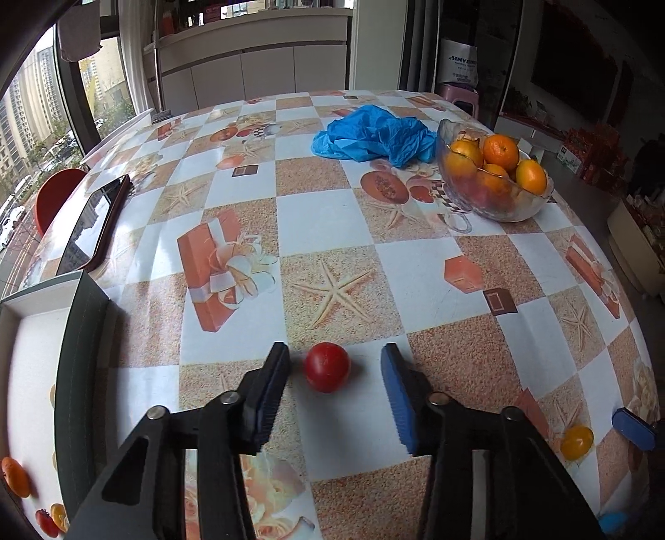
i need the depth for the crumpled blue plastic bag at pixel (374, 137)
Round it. about 9 inches
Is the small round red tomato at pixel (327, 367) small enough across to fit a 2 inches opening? yes
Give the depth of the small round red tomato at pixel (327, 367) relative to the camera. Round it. about 4 inches
